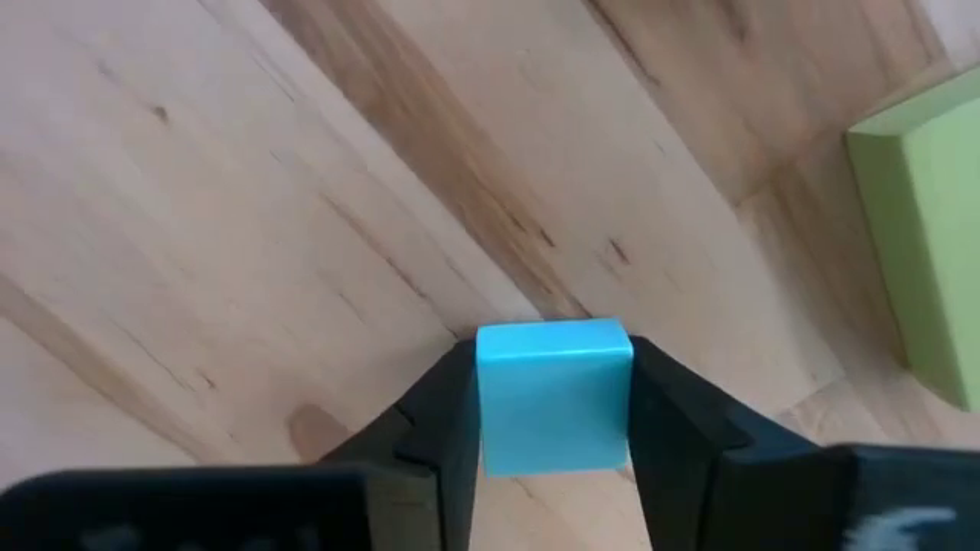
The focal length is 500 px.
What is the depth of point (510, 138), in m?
0.097
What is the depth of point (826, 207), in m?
0.099
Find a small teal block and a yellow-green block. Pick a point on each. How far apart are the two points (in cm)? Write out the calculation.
Small teal block: at (553, 394), depth ≈ 9.4 cm
Yellow-green block: at (927, 244), depth ≈ 9.1 cm
Gap across the image ≈ 7.5 cm
Depth gap = 9.4 - 9.1 = 0.3 cm
Total distance = √(gap across the image² + depth gap²) = √(7.5² + 0.3²) = 7.5 cm
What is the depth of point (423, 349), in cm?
11.4
